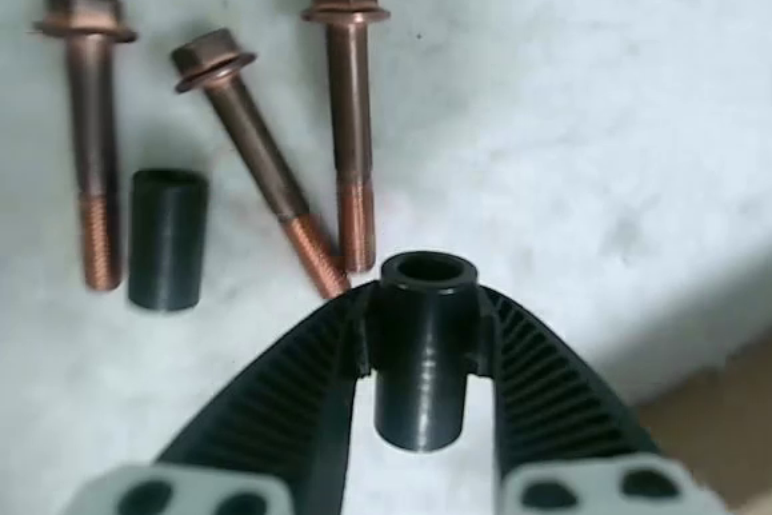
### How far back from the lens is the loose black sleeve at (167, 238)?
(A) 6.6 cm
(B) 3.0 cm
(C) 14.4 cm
C

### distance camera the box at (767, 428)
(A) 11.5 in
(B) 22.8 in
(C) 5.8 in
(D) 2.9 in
C

